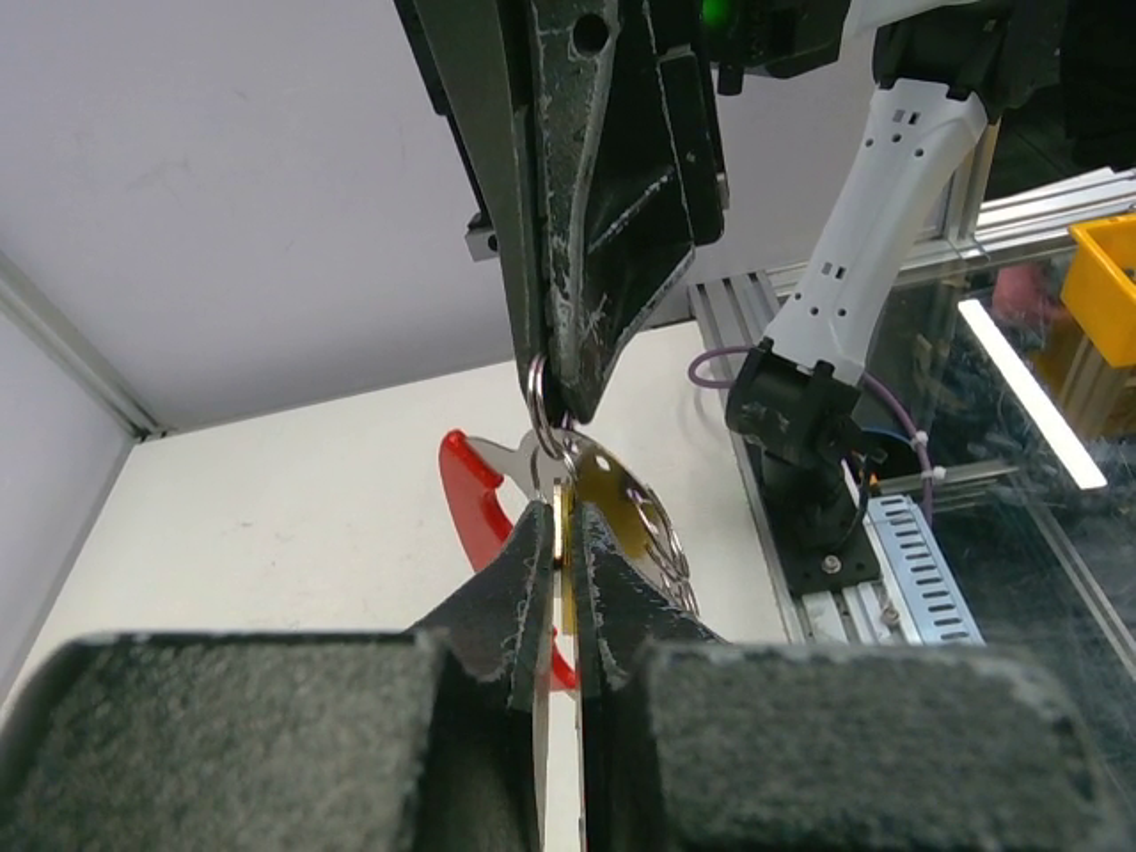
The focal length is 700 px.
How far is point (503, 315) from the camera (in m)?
0.795
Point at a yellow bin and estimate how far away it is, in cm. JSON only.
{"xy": [1097, 293], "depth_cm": 59.2}
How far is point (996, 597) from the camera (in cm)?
49.1
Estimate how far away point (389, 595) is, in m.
0.616
